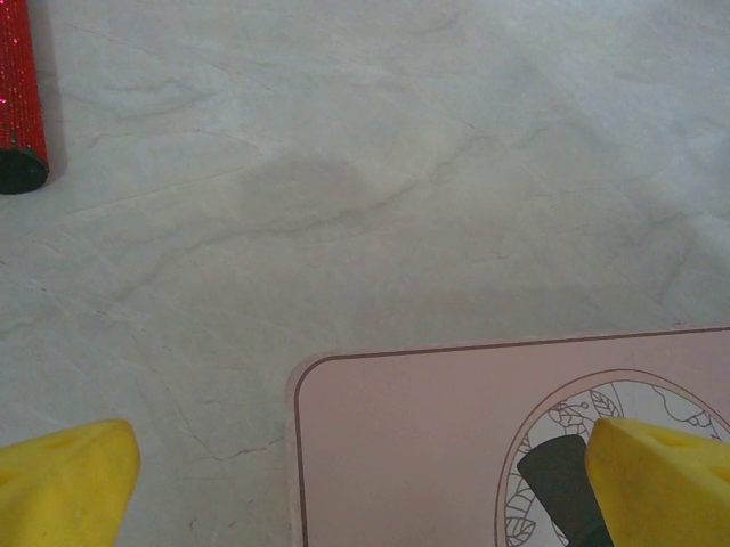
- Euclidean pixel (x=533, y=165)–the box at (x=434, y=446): 26 centimetres
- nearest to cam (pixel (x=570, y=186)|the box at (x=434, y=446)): The box at (x=434, y=446)
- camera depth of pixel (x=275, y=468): 21 centimetres
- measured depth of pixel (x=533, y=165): 34 centimetres
